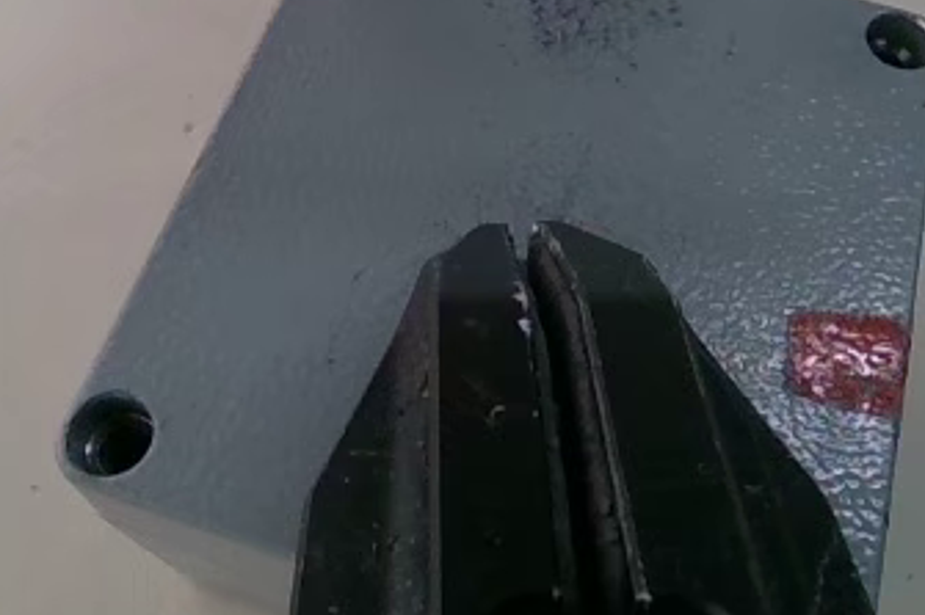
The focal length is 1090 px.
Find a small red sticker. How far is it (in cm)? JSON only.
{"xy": [843, 359], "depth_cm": 10.1}
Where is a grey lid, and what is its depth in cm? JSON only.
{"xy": [611, 128], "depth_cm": 11.3}
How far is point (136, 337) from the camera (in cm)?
10.8
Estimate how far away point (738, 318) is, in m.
0.103
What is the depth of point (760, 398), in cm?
9.9
